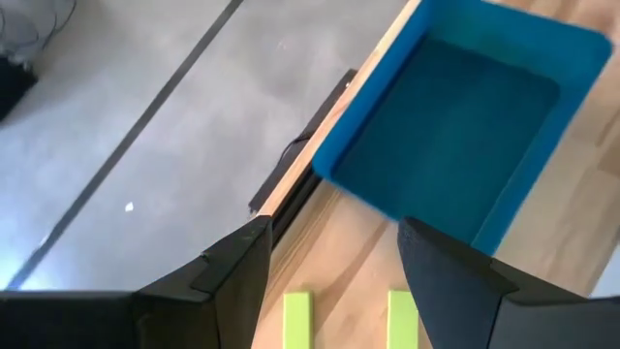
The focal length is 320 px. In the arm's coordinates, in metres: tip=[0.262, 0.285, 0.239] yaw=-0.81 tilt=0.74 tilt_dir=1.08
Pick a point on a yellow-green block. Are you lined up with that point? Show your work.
Yellow-green block: pixel (297, 301)
Where the gripper would land if lowered straight down: (387, 272)
Offset right in the picture ≈ -0.094 m
Offset up in the picture ≈ -0.029 m
Picture right, in the arm's axes = (cos(yaw), sin(yaw)) = (cos(-0.81), sin(-0.81)) = (0.689, -0.724)
Picture up, in the arm's axes = (-sin(yaw), cos(yaw)) = (0.724, 0.689)
Move = offset right × picture right + offset up × picture up = -0.094 × (0.689, -0.724) + (-0.029) × (0.724, 0.689) = (-0.086, 0.048) m
New position = tip + move = (0.262, 0.285) + (-0.086, 0.048) = (0.176, 0.333) m
Distance to move = √((-0.086)² + 0.048²) = 0.098 m
Lined up (within 0.02 m)? 0.098 ≥ 0.02, so no
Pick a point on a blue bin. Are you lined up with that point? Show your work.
Blue bin: pixel (440, 143)
Where the gripper would land if lowered straight down: (387, 272)
Offset right in the picture ≈ 0.071 m
Offset up in the picture ≈ 0.140 m
Picture right, in the arm's axes = (cos(yaw), sin(yaw)) = (cos(-0.81), sin(-0.81)) = (0.689, -0.724)
Picture up, in the arm's axes = (-sin(yaw), cos(yaw)) = (0.724, 0.689)
Move = offset right × picture right + offset up × picture up = 0.071 × (0.689, -0.724) + 0.140 × (0.724, 0.689) = (0.150, 0.045) m
New position = tip + move = (0.262, 0.285) + (0.150, 0.045) = (0.412, 0.330) m
Distance to move = √(0.150² + 0.045²) = 0.157 m
Lined up (within 0.02 m)? 0.157 ≥ 0.02, so no
